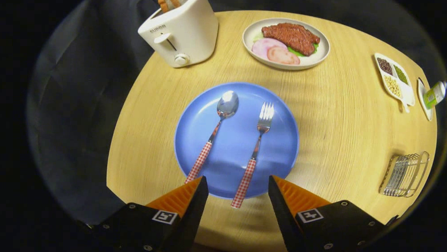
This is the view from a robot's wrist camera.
- real distance the plate at (279, 131) to point (183, 195): 179 millimeters
- the table at (350, 123) depth estimate: 194 millimeters
- deeper object, the plate at (279, 131) vs point (206, 52): Point (206, 52)
- line length the table at (350, 123) to point (206, 52): 344 millimeters
- camera range to point (158, 63): 381 millimeters
- point (183, 195) camera range: 106 millimeters
- deeper of point (344, 110) and point (300, 187): Point (344, 110)
- point (159, 153) depth from viewpoint: 291 millimeters
